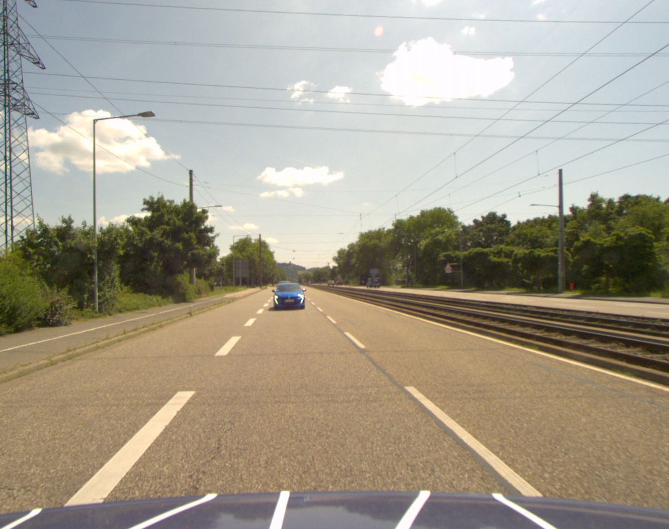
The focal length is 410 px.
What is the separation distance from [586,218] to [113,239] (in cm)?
6009

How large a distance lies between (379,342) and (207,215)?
22904mm

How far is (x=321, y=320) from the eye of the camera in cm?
1687

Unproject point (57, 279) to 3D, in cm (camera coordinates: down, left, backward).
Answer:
(60, 1157, -1588)

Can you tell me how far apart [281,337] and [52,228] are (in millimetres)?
11906

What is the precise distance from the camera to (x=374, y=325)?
48.5 feet

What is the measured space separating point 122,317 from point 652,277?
35.4m

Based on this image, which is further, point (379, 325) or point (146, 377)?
point (379, 325)

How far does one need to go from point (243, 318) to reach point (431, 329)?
29.4 feet

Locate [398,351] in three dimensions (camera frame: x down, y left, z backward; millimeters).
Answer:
(1979, -1369, -9534)

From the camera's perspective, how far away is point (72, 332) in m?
12.3

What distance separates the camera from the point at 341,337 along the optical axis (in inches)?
457

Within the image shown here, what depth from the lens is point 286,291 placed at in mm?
23919

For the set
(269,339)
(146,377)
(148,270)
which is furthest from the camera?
(148,270)

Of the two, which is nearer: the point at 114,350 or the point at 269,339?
the point at 114,350

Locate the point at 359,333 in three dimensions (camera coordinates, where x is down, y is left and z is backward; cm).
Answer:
(211, -66, -1268)

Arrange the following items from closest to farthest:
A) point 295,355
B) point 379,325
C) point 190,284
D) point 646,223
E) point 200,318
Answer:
point 295,355 → point 379,325 → point 200,318 → point 190,284 → point 646,223

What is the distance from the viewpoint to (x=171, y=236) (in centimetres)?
2750

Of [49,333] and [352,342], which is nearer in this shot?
[352,342]

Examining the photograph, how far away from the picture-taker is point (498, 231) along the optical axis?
70.7m

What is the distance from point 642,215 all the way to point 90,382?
41.4m

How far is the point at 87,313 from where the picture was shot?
15.7 m

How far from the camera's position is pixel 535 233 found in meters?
68.5
